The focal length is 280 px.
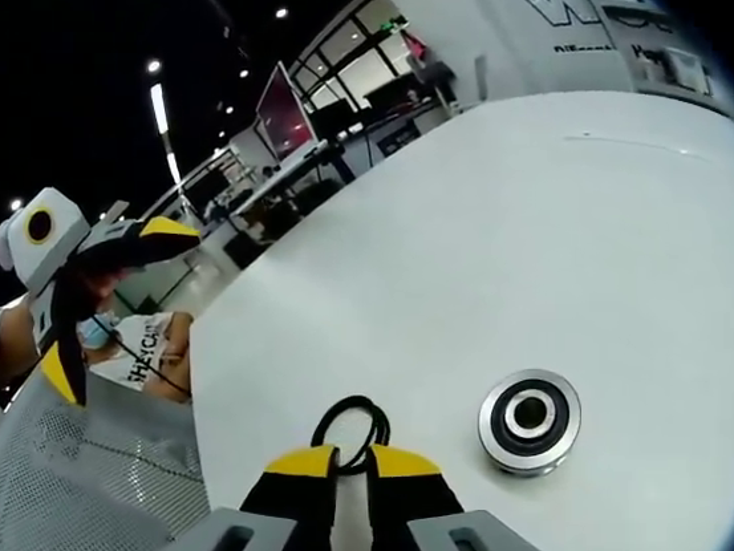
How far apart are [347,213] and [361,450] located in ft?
1.266

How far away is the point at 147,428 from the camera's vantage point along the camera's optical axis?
17.5 cm

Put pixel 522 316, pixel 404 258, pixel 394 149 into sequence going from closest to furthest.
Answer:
pixel 522 316, pixel 404 258, pixel 394 149

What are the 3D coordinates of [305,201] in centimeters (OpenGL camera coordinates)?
(-55.2, 69.4, -249.1)

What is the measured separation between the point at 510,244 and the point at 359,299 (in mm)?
130

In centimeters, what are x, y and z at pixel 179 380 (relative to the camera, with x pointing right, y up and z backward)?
(-51.0, -27.3, -60.2)

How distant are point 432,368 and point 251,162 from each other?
16.032 ft

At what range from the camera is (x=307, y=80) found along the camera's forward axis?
11.299 feet

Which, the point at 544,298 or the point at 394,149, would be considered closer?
the point at 544,298

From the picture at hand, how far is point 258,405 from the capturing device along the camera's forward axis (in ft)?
0.620

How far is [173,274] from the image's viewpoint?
3.540 m

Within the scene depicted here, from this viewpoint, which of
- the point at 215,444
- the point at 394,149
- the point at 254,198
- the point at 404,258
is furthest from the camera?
the point at 394,149

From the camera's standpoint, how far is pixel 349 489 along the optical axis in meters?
0.107

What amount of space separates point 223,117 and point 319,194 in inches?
107.03

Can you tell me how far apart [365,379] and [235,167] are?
4.672 meters

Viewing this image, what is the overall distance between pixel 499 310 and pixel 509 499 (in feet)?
0.346

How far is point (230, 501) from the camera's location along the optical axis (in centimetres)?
12.2

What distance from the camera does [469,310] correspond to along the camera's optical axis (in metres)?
0.165

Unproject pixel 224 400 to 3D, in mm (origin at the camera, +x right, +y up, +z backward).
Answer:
(-131, -112, -216)

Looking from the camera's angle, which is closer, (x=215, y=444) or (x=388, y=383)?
(x=388, y=383)

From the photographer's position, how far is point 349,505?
100 millimetres

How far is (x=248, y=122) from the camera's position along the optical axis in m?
4.047

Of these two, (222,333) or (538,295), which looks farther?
(222,333)
